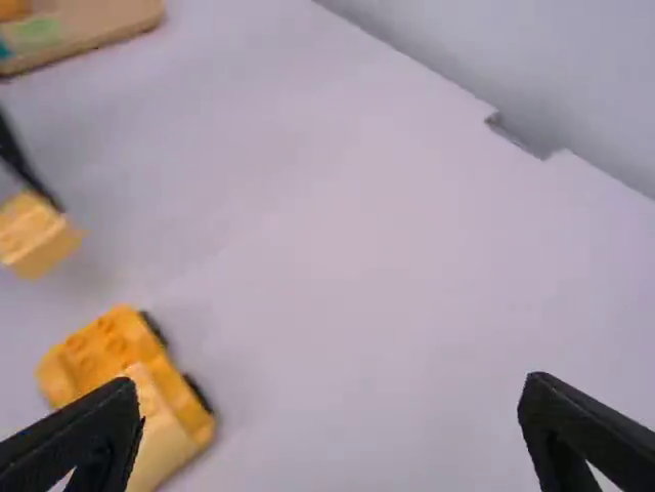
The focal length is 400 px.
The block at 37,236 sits 176 millimeters from the gripper's fingertips.
